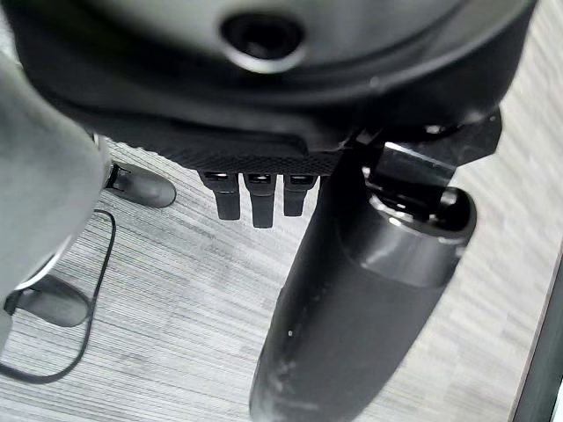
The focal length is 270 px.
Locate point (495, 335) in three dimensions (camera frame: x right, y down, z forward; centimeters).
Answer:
(83.4, 47.1, 109.4)

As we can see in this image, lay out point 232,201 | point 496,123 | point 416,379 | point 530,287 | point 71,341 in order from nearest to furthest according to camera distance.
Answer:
point 496,123, point 232,201, point 71,341, point 416,379, point 530,287

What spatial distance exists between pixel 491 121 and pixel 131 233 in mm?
606

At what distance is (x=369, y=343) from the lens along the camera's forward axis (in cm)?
6.5

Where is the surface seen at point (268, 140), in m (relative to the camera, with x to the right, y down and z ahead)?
(-0.006, -0.020, 0.066)

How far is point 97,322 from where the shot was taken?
52.1 cm

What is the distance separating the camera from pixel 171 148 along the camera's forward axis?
0.236ft

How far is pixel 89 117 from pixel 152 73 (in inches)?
0.83

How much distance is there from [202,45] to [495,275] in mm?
1311

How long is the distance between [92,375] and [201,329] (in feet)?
0.697

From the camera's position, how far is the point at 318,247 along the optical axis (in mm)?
67

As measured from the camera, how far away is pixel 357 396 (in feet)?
0.244

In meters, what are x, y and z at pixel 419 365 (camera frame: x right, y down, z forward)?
(0.423, 0.485, 0.895)

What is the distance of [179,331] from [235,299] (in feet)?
0.431

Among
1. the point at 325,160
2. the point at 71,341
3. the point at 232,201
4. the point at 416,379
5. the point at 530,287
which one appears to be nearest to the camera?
the point at 325,160

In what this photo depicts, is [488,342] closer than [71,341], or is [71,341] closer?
[71,341]

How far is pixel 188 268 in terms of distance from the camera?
1.892 ft

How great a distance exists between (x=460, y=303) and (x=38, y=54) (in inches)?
45.97

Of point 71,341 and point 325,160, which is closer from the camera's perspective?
point 325,160

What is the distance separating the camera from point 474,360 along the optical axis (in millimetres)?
1046

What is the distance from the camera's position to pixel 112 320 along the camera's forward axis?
529mm

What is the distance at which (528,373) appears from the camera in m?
1.110

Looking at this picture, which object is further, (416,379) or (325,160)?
(416,379)
